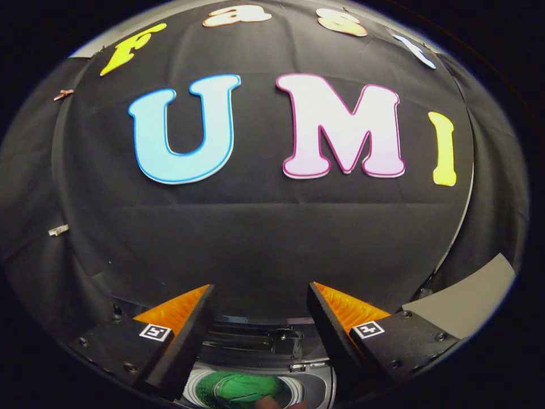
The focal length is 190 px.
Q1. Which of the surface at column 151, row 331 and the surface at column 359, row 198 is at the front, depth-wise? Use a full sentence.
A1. Between the surface at column 151, row 331 and the surface at column 359, row 198, the one more in the foreground is the surface at column 151, row 331.

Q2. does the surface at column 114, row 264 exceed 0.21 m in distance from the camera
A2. Yes.

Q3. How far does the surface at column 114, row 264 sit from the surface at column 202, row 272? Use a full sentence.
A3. The distance from the surface at column 202, row 272 to the surface at column 114, row 264 is 0.407 m.

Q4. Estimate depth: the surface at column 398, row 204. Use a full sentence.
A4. The camera sees the surface at column 398, row 204 at a depth of 0.463 m.

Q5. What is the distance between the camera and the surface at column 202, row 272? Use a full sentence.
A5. In camera coordinates, the surface at column 202, row 272 has a depth of 0.497 m.

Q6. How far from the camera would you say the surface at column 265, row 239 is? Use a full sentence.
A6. The depth of the surface at column 265, row 239 is 0.472 m.

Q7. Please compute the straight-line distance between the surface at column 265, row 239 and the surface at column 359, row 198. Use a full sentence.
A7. The segment joining the surface at column 265, row 239 and the surface at column 359, row 198 has a length of 0.276 m.

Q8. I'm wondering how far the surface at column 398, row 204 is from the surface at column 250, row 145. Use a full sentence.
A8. A straight line from the surface at column 250, row 145 to the surface at column 398, row 204 would be 0.454 m long.

